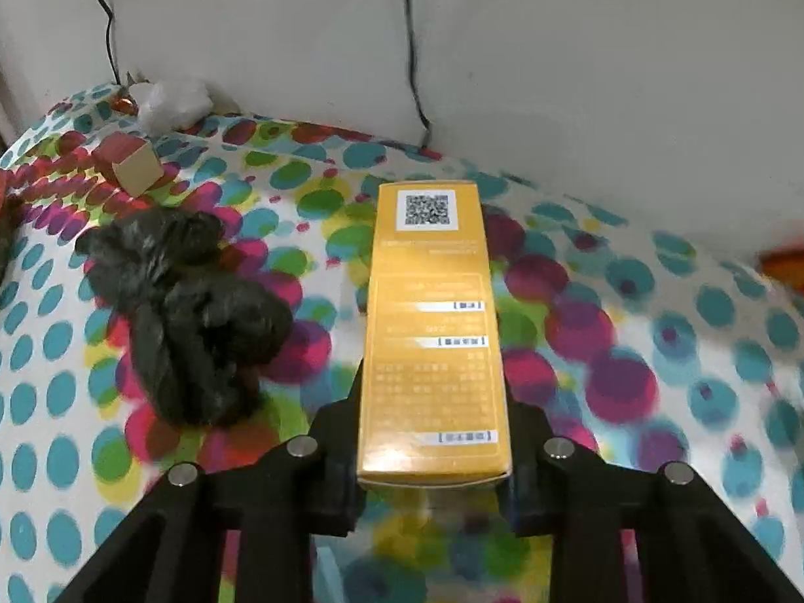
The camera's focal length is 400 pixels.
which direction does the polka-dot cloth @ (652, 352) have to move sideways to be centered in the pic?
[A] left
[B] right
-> A
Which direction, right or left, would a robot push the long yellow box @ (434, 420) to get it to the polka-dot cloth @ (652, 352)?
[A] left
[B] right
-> B
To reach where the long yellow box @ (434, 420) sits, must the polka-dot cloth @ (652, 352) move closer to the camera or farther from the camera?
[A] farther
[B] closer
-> B
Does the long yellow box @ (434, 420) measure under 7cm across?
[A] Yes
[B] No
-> A
